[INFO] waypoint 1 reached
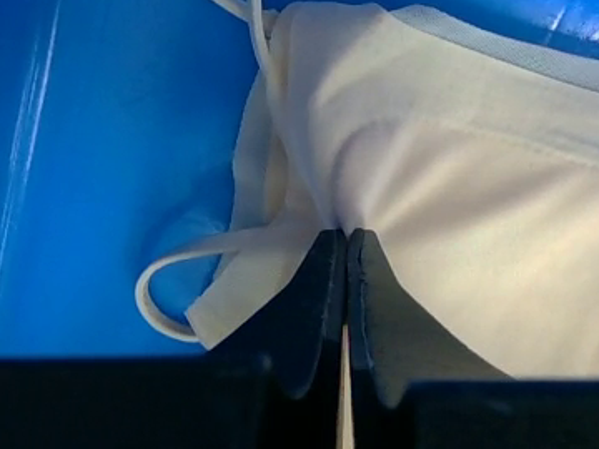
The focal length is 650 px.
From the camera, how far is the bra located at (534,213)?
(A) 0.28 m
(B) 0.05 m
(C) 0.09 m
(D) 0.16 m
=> D
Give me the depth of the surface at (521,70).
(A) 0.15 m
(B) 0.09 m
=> A
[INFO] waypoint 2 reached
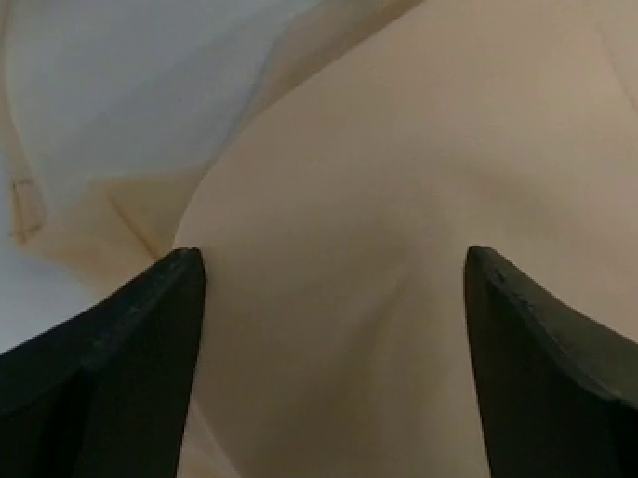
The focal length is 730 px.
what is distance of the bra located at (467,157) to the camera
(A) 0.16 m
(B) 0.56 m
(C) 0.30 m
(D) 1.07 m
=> A
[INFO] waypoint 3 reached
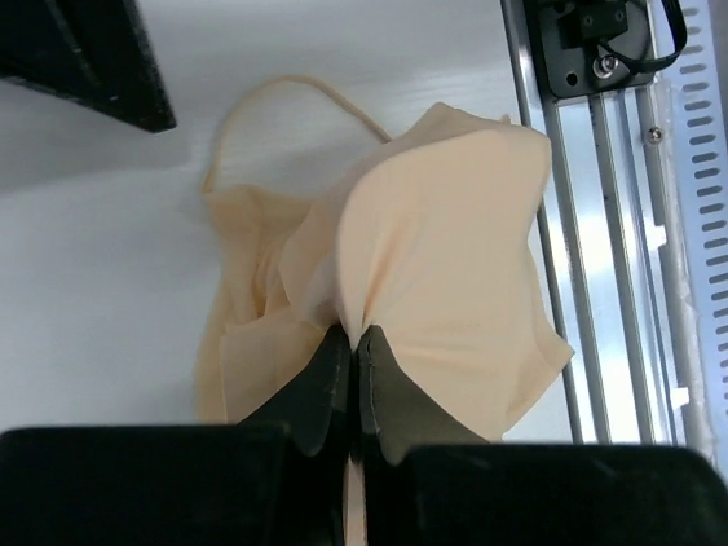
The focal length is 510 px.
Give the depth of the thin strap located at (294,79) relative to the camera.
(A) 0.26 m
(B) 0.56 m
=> A
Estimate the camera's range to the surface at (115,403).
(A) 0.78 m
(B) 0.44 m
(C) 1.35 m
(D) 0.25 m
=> D
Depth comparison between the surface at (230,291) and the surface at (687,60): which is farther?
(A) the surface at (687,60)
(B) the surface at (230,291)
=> A
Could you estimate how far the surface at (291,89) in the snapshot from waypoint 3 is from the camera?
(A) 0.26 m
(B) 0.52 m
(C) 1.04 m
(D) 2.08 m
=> A
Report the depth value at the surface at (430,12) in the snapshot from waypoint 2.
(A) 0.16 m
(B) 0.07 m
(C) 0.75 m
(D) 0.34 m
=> A
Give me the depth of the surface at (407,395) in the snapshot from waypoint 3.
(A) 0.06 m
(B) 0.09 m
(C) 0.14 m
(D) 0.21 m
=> B
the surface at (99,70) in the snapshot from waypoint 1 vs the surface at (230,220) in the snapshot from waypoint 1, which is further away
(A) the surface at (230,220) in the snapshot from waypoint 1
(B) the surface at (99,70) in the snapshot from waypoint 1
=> A
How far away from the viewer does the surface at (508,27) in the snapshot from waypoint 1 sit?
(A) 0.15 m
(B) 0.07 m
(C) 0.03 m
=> A
